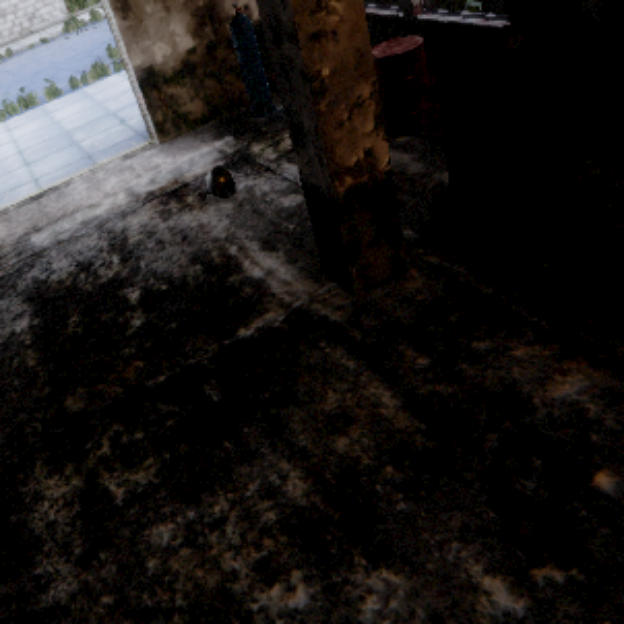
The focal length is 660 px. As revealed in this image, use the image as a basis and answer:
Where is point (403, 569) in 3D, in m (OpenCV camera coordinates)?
(0.46, 1.41, 3.89)

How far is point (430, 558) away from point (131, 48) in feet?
27.0

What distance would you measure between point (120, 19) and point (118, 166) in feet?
7.05

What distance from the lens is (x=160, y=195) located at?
28.3ft

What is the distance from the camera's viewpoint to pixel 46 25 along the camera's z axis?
79.3 ft

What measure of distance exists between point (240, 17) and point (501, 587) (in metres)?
8.20

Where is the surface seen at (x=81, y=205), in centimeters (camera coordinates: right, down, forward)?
(-333, -153, 898)

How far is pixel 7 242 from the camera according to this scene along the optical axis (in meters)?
8.54

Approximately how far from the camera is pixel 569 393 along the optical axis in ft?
15.4

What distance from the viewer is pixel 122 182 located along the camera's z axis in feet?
30.5

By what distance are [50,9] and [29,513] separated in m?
25.5

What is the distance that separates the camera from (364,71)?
4.95 metres

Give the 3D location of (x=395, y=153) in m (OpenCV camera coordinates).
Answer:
(0.91, -1.88, 8.02)

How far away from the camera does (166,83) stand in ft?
32.2

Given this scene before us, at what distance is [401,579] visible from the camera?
151 inches

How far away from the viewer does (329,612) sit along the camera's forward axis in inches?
147

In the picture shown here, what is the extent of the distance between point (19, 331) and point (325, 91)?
161 inches
